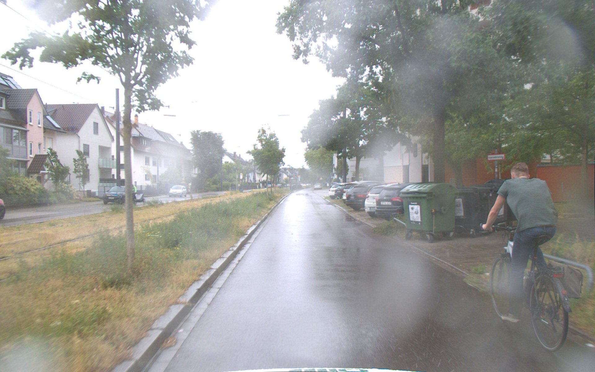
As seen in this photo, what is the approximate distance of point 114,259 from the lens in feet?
23.6

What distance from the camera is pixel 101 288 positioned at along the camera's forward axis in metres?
6.99

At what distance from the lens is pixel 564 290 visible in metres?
4.52

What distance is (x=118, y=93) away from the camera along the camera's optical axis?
24.7 feet

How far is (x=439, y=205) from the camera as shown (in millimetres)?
12821

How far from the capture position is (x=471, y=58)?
11688 millimetres

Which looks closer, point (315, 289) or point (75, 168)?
point (315, 289)

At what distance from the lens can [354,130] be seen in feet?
130

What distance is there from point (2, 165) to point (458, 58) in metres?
32.8

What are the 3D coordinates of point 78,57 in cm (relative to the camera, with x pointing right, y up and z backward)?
(-278, 149, -621)

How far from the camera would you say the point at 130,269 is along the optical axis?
7182 millimetres

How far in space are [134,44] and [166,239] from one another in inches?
191

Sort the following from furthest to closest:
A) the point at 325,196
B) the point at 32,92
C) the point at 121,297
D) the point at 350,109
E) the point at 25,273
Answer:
the point at 325,196 > the point at 32,92 > the point at 350,109 > the point at 25,273 > the point at 121,297

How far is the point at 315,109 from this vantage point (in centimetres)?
4386

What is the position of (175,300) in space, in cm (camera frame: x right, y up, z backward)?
(-153, -135, -605)

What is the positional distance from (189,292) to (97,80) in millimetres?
2898

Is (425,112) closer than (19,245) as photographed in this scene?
No

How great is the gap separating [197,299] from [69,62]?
321cm

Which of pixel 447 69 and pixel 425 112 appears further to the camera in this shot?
pixel 425 112

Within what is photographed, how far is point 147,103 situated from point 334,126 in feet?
105

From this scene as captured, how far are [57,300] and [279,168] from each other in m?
41.5

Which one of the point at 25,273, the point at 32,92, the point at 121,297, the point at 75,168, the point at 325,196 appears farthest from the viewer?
the point at 75,168

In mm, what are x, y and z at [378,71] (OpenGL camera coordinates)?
(3181, 4404, -20819)
